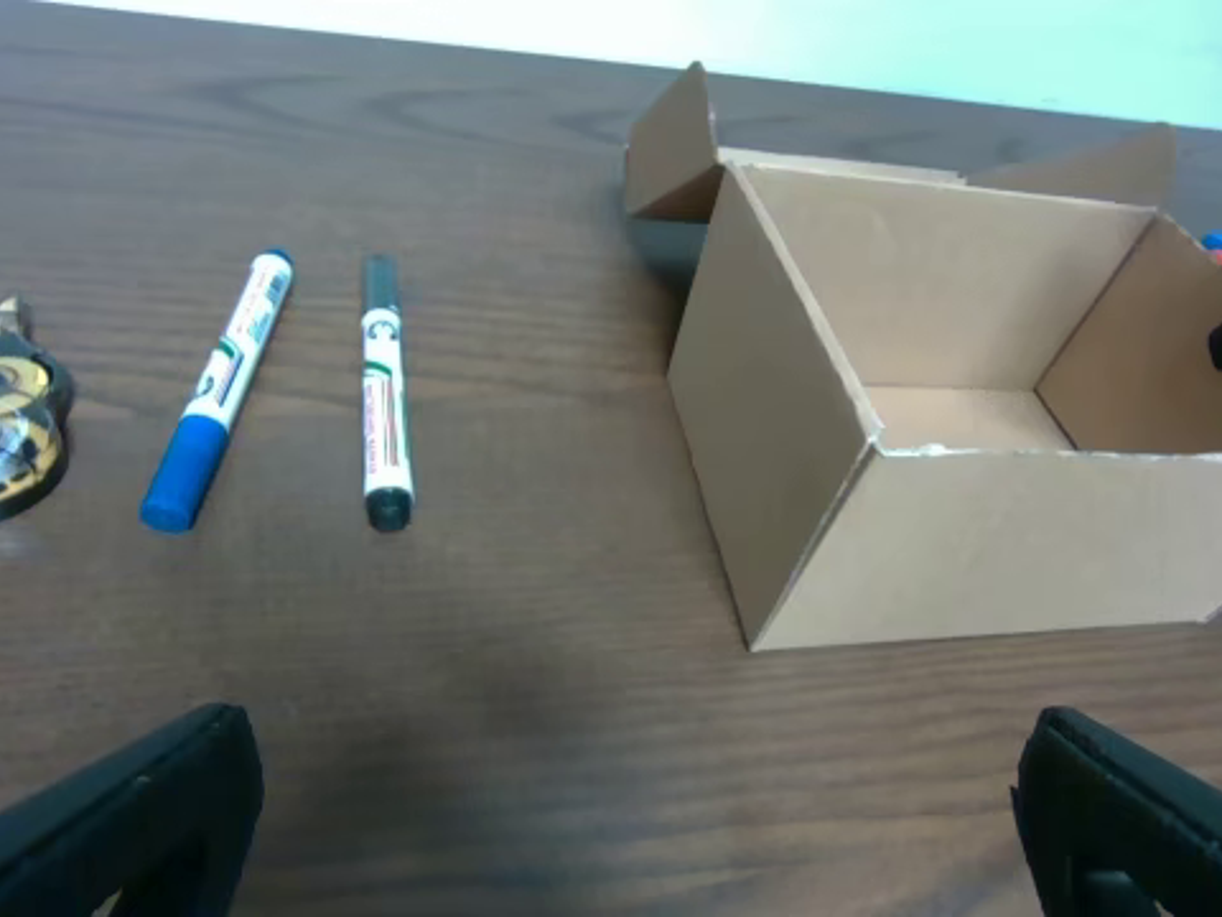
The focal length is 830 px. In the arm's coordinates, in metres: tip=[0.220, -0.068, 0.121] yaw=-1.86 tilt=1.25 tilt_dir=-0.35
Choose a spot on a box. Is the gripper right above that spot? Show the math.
Box: pixel (991, 467)
Going straight down, the gripper lands: below the image
Error right in the image ≈ 0.107 m
Error up in the image ≈ 0.111 m
Image right, in the arm's axes = (cos(yaw), sin(yaw)) = (cos(-1.86), sin(-1.86)) = (-0.285, -0.958)
Image up, in the arm's axes = (-sin(yaw), cos(yaw)) = (0.958, -0.285)
Move = error right · image right + error up · image up = 0.107 · (-0.285, -0.958) + 0.111 · (0.958, -0.285) = (0.076, -0.134) m
New position = tip + move = (0.220, -0.068) + (0.076, -0.134) = (0.296, -0.202) m
Length of the move = √(0.076² + (-0.134)²) = 0.154 m
Lined up (within 0.02 m)? 0.154 ≥ 0.02, so no
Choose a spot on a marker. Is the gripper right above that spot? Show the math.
Marker: pixel (194, 457)
Going straight down, the gripper lands: below the image
Error right in the image ≈ -0.118 m
Error up in the image ≈ 0.141 m
Image right, in the arm's axes = (cos(yaw), sin(yaw)) = (cos(-1.86), sin(-1.86)) = (-0.285, -0.958)
Image up, in the arm's axes = (-sin(yaw), cos(yaw)) = (0.958, -0.285)
Move = error right · image right + error up · image up = -0.118 · (-0.285, -0.958) + 0.141 · (0.958, -0.285) = (0.169, 0.073) m
New position = tip + move = (0.220, -0.068) + (0.169, 0.073) = (0.389, 0.005) m
Length of the move = √(0.169² + 0.073²) = 0.184 m
Lined up (within 0.02 m)? 0.184 ≥ 0.02, so no
